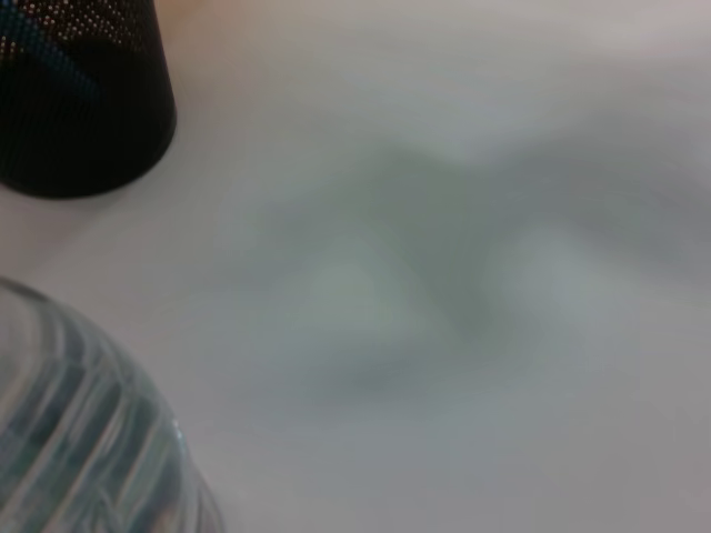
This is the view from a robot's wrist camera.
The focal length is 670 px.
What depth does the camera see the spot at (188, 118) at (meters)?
0.285 m.
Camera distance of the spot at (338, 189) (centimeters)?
27.1 cm.
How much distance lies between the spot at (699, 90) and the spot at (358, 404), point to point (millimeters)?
220 mm.
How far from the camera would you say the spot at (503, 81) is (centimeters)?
30.8 cm.
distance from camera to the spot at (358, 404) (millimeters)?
227 mm.
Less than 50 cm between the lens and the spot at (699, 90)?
Yep.
